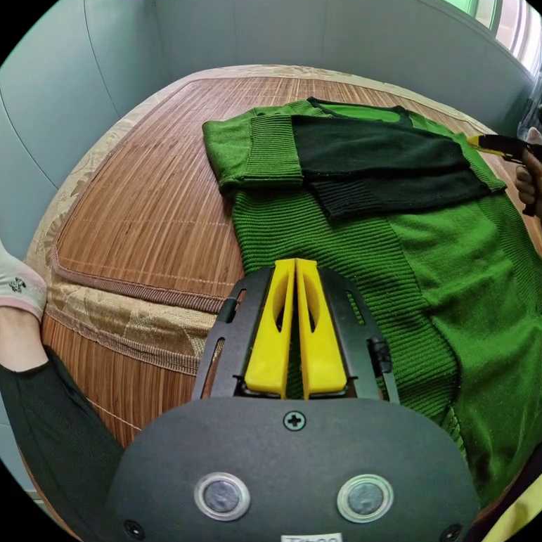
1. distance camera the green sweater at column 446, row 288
15.2 centimeters.
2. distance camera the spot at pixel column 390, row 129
26.5 centimeters.
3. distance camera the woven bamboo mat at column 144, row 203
23.1 centimeters.
